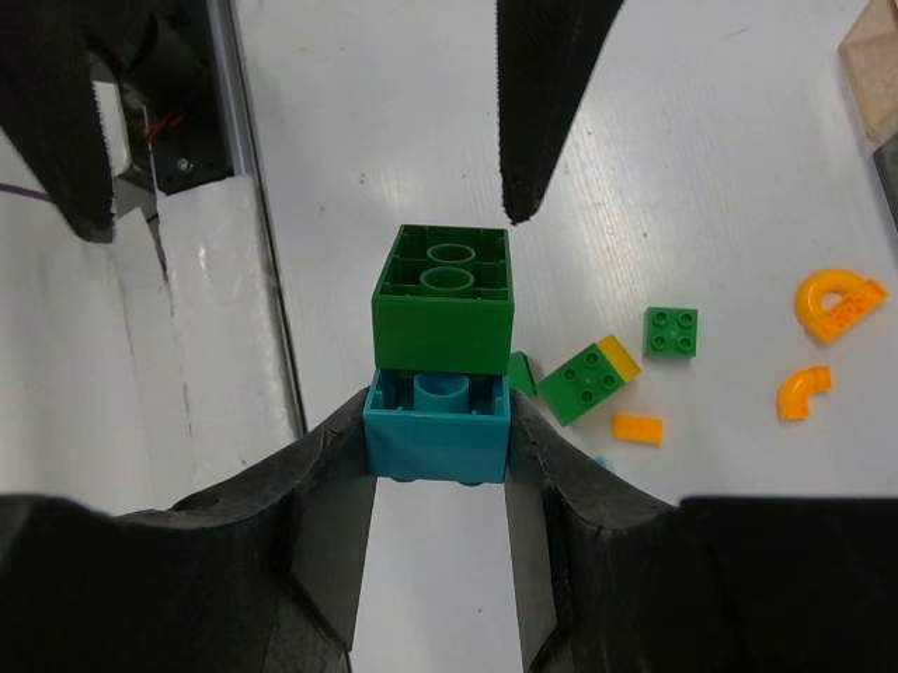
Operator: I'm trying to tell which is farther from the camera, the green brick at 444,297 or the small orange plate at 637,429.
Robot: The small orange plate.
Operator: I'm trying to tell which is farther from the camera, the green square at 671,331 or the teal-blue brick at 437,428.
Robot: The green square.
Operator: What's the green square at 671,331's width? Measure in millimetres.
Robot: 32 millimetres.
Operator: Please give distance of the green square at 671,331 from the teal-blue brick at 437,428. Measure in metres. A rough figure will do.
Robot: 0.28 metres.
